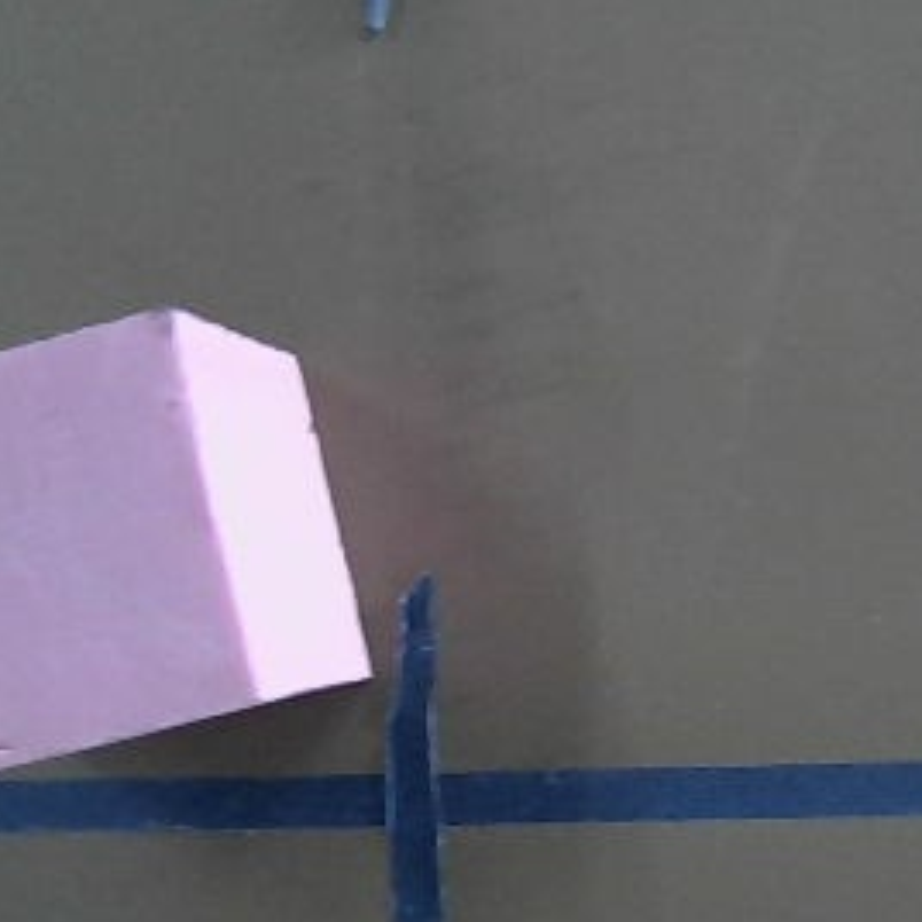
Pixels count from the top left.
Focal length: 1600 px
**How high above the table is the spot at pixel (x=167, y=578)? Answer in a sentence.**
Relative to the table, the height of the spot at pixel (x=167, y=578) is 6.0 cm.

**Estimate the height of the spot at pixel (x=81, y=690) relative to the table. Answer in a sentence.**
Relative to the table, the height of the spot at pixel (x=81, y=690) is 5.9 cm.

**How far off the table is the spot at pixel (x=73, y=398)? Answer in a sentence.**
Measured up from the table, the spot at pixel (x=73, y=398) is at 5.9 cm.

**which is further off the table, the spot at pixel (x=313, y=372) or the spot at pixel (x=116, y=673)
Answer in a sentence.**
The one that's higher is the spot at pixel (x=116, y=673).

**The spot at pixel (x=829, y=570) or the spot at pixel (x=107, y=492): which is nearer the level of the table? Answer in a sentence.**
The one that's lower is the spot at pixel (x=829, y=570).

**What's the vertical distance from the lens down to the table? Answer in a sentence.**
The camera is 29.5 cm above the table.

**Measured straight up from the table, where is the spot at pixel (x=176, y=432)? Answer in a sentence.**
Relative to the table, the height of the spot at pixel (x=176, y=432) is 5.9 cm.

